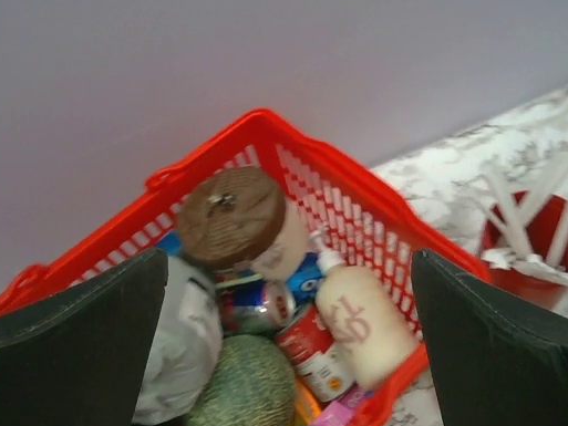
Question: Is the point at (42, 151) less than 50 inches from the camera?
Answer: Yes

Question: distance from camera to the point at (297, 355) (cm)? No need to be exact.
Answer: 48

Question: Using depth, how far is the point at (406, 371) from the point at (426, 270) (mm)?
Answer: 208

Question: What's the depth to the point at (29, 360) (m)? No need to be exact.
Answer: 0.08

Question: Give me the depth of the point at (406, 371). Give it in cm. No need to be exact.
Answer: 31

